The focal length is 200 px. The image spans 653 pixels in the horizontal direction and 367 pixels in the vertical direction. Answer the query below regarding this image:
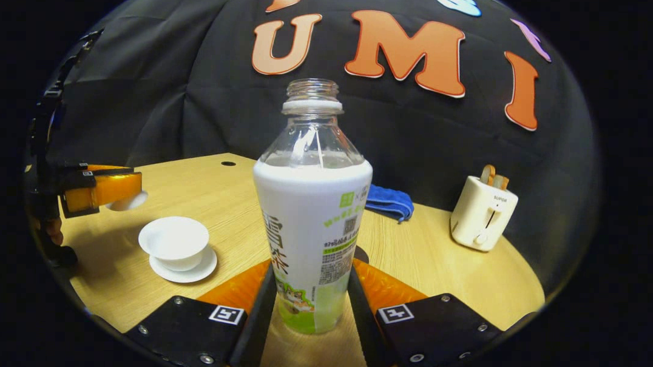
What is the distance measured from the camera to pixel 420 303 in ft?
0.234

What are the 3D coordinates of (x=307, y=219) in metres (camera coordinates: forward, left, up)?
(0.082, 0.008, -0.017)

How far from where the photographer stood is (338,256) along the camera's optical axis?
0.313 ft

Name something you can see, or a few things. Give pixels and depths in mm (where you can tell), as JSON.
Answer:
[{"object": "upright bottle", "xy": [312, 207], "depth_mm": 80}, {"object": "cup", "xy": [173, 239]}]

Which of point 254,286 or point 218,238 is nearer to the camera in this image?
point 254,286

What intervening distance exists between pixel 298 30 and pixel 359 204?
0.746 m

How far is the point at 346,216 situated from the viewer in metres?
0.087

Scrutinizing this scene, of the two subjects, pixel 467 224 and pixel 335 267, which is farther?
pixel 467 224

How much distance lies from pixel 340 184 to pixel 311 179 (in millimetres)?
12

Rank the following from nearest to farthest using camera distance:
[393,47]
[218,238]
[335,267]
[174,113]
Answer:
[335,267]
[218,238]
[393,47]
[174,113]

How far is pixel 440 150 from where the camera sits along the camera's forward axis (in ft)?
1.619

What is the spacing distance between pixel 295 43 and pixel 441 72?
1.613ft

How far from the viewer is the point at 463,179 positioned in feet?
1.636

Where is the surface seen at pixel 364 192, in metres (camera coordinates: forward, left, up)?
(0.090, -0.018, -0.005)

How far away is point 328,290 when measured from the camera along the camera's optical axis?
4.10 inches

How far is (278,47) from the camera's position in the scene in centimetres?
52.7

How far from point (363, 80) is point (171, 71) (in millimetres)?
820

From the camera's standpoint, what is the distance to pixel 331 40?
46.7 centimetres
